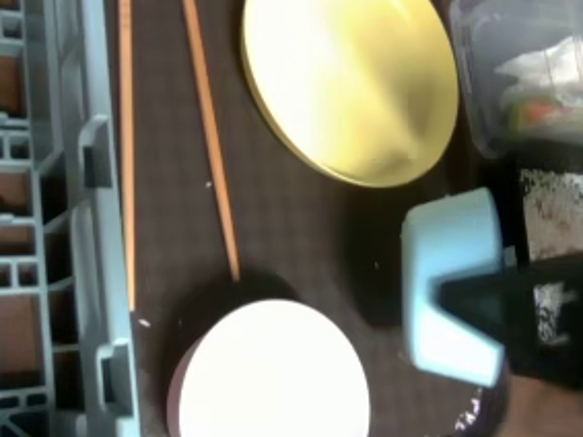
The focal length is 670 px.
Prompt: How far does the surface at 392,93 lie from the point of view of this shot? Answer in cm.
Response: 51.2 cm

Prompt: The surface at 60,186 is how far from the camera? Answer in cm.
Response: 32.7 cm

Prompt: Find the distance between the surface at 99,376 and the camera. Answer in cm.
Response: 27.6 cm

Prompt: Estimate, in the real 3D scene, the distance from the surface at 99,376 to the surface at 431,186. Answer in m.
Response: 0.317 m

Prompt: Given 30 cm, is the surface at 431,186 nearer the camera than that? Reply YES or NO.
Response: NO

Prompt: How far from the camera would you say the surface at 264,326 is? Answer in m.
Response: 0.380 m

